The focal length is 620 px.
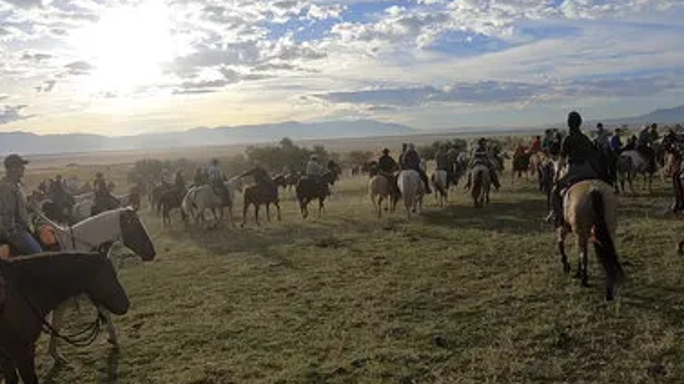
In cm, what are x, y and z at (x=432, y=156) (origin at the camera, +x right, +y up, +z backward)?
(804, 313, -5476)

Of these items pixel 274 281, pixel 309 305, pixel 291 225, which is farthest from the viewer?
pixel 291 225

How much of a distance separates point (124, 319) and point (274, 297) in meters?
2.85

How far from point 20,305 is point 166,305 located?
5.65 meters

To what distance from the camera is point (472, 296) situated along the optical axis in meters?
11.2

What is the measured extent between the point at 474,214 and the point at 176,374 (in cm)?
1446

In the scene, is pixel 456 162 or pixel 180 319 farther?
pixel 456 162

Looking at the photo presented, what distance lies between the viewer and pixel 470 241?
649 inches

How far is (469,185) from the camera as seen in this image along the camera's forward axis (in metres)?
25.2

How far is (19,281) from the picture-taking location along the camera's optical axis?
7745 millimetres

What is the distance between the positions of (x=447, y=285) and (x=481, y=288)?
2.50ft

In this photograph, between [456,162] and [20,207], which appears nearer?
[20,207]

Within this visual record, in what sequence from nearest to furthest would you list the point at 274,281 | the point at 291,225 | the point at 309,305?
the point at 309,305
the point at 274,281
the point at 291,225

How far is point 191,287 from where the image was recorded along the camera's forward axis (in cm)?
1476

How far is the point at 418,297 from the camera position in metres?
11.4

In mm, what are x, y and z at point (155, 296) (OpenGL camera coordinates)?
(-4152, -2306, -14254)

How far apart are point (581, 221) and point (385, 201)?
18660mm

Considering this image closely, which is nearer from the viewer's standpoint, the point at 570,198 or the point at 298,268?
the point at 570,198

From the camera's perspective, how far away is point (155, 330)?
1121cm

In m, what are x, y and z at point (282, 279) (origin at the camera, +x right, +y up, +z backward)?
(-1.34, -1.97, -14.34)

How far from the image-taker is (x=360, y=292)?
12.2 m

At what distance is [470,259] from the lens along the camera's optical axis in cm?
1420

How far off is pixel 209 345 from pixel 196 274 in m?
6.45
